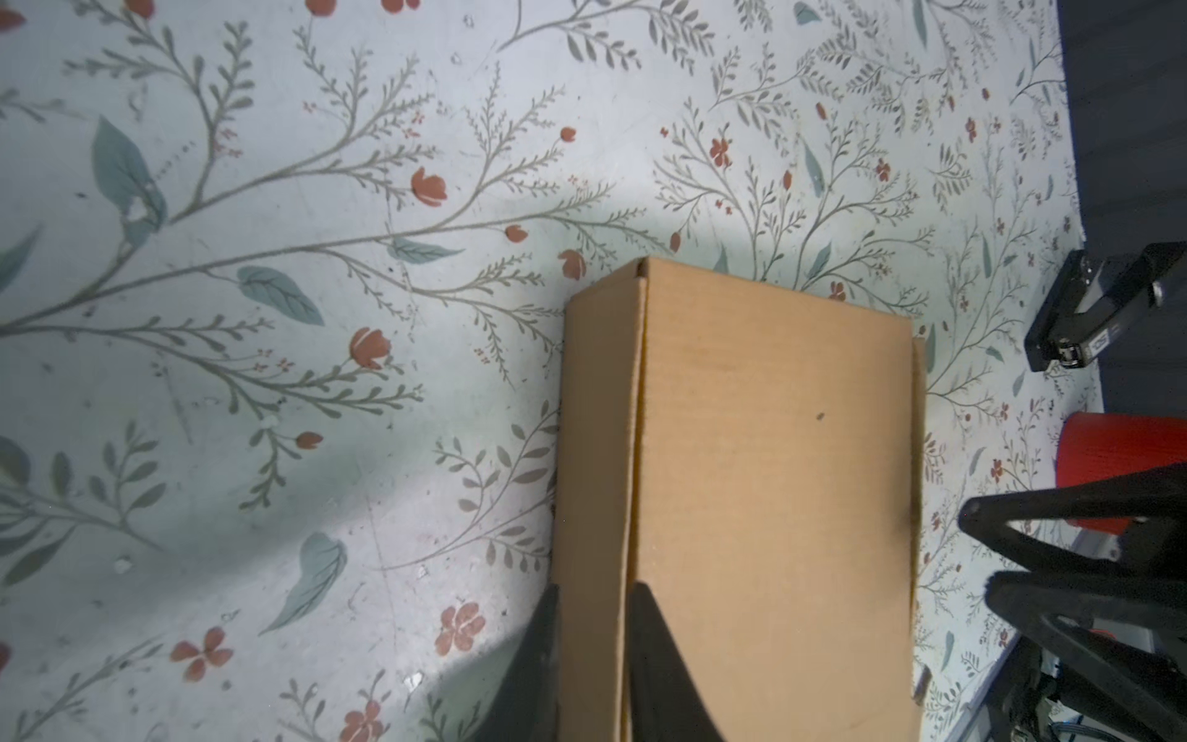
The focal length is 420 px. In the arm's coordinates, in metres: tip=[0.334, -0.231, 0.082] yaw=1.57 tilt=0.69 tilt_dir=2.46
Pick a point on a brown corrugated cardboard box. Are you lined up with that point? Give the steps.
Brown corrugated cardboard box: at (739, 480)
Where the gripper would land if it went straight down: (512, 527)
Gap right in the picture ≈ 0.057 m
Gap up in the picture ≈ 0.020 m
Picture right, in the arm's axes = (cos(yaw), sin(yaw)) = (cos(1.57), sin(1.57)) = (0.001, 1.000)
Picture up, in the arm's axes = (-sin(yaw), cos(yaw)) = (-1.000, 0.001)
Move = gap right × picture right + gap up × picture up = 0.057 × (0.001, 1.000) + 0.020 × (-1.000, 0.001) = (-0.020, 0.057) m
New position = tip + move = (0.334, -0.231) + (-0.020, 0.057) = (0.314, -0.174) m
Distance to move = √((-0.020)² + 0.057²) = 0.060 m
Lined up (within 0.02 m)? 0.060 ≥ 0.02, so no
